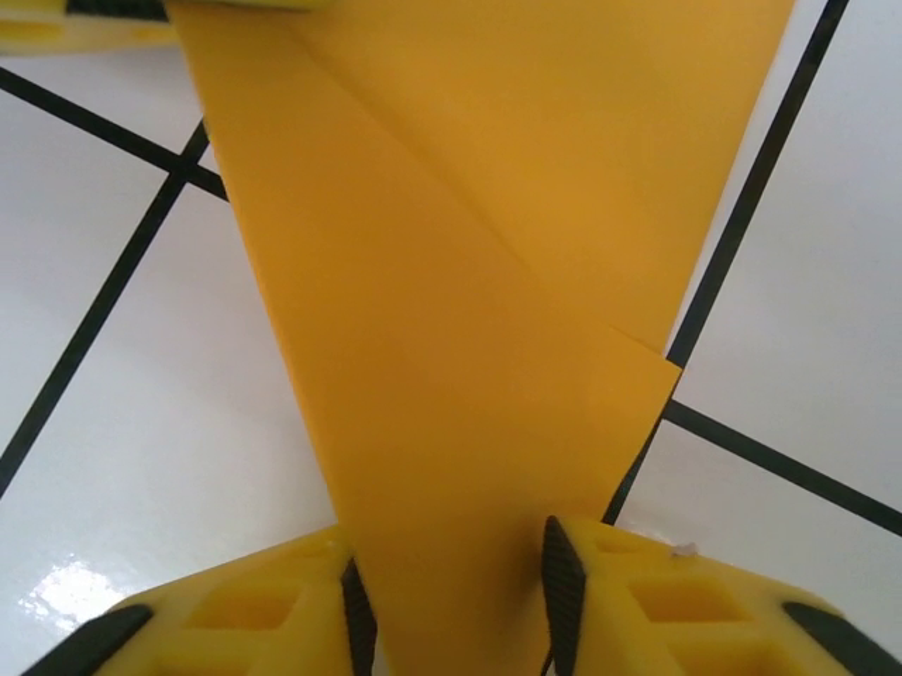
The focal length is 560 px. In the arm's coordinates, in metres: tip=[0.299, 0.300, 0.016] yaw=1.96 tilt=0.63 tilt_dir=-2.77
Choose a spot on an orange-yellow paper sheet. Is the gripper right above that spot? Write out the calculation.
Orange-yellow paper sheet: at (474, 203)
Spot straight below the gripper: (462, 549)
Error right in the image ~ 0.004 m
Error up in the image ~ 0.059 m
Image right, in the arm's axes = (cos(yaw), sin(yaw)) = (cos(1.96), sin(1.96)) = (-0.379, 0.925)
Image up, in the arm's axes = (-sin(yaw), cos(yaw)) = (-0.925, -0.379)
Move = error right * image right + error up * image up = 0.004 * (-0.379, 0.925) + 0.059 * (-0.925, -0.379) = (-0.056, -0.019) m
Target = tip + move = (0.299, 0.300) + (-0.056, -0.019) = (0.243, 0.281) m
Distance to move = sqrt((-0.056)**2 + (-0.019)**2) = 0.059 m
Lined up (within 0.02 m)? 0.059 >= 0.02, so no
